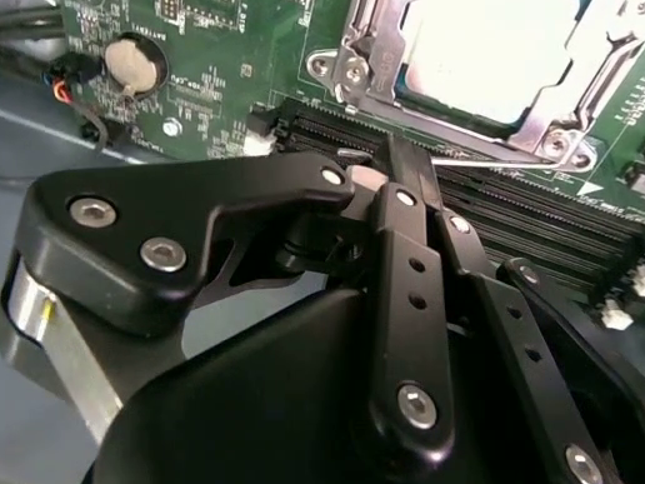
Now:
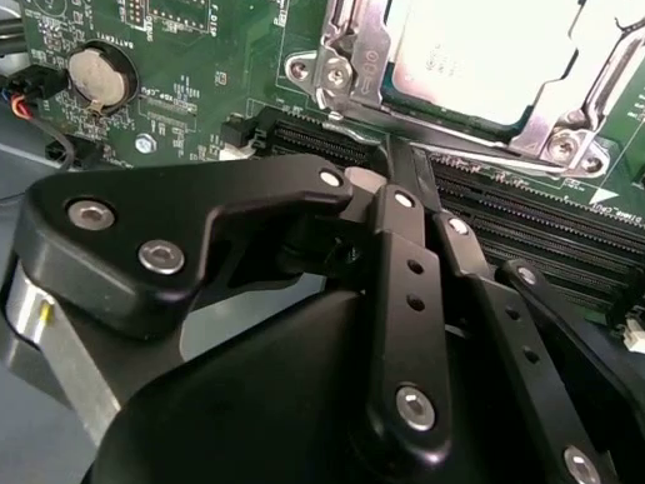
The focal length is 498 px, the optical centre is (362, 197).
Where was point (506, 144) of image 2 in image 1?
[505, 140]
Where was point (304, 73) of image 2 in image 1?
[324, 69]
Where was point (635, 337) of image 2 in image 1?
[613, 315]
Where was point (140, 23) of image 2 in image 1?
[174, 17]
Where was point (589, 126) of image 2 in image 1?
[579, 127]
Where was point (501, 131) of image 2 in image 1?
[501, 129]
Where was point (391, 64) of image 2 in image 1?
[405, 65]
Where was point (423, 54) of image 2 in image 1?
[434, 58]
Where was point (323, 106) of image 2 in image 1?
[340, 100]
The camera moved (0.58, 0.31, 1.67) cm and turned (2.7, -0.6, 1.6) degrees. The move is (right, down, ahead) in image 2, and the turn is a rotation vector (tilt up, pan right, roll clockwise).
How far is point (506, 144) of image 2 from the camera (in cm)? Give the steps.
Match in image 1: (505, 140)
Lens distortion: small
With the camera's turn undone = (505, 140) rotated by (-2.7, 0.6, -1.6) degrees = (509, 159)
Disparity in y = 159 - 144 = 15 px
Pixels from centre = 159 - 197 = -38 px
Depth = (focal length × move down - pixels from centre × move ahead) / disparity = (498 × 0.31 - (-38) × 1.67) / 15 = (154.38 - (-63.46)) / 15 = 217.84 / 15 = 14.5 cm
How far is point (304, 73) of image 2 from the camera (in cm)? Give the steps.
Match in image 1: (324, 69)
Lens distortion: small
With the camera's turn undone = (324, 69) rotated by (-2.7, 0.6, -1.6) degrees = (326, 95)
Disparity in x = 326 - 304 = 22 px
Pixels from centre = 326 - 362 = -36 px
Depth = (focal length × move right - pixels from centre × move ahead) / disparity = (498 × 0.58 - (-36) × 1.67) / 22 = (288.84 - (-60.12)) / 22 = 348.96 / 22 = 15.9 cm
